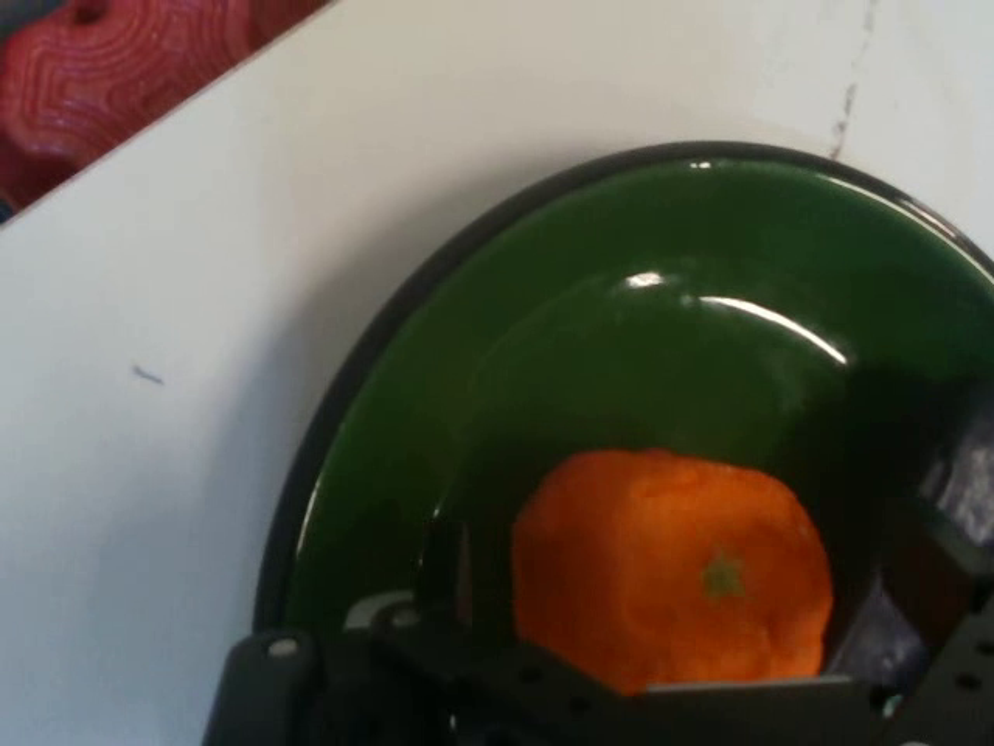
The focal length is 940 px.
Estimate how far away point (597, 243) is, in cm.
21.7
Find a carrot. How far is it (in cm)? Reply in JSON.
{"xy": [667, 569], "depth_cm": 18.0}
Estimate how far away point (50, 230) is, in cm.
19.7
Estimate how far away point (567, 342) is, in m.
0.224
